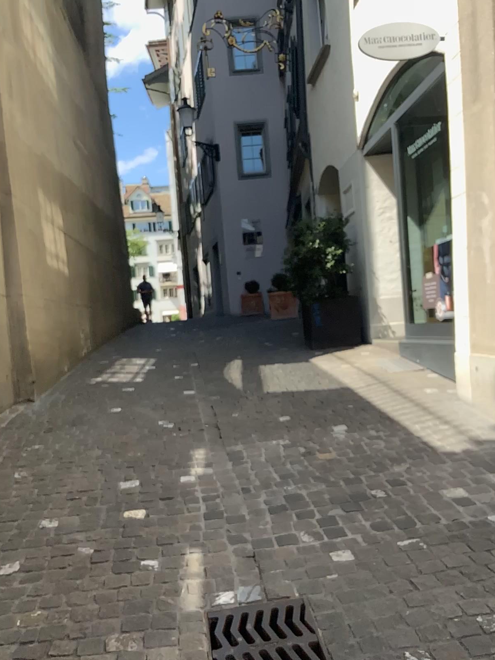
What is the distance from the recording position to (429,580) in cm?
246

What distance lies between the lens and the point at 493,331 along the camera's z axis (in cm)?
427

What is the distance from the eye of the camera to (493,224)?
4253 mm

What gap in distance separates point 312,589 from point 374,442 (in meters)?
1.71

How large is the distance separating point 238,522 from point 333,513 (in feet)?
1.52

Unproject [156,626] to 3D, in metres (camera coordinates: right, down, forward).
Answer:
(-0.33, 1.05, 2.32)

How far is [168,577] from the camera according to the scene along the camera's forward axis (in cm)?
266

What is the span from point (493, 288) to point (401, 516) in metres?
1.88

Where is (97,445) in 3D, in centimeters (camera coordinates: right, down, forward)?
(-101, 78, 443)

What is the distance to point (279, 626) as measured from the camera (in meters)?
2.30

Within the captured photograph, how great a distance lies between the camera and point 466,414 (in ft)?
14.5

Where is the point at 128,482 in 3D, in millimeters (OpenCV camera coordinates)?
(-676, 866, 3727)

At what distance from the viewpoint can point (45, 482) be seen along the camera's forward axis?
3.78 metres

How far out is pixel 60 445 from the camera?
446 cm

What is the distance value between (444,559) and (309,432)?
186cm

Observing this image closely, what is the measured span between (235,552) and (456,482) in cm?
126

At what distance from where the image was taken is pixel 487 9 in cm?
430
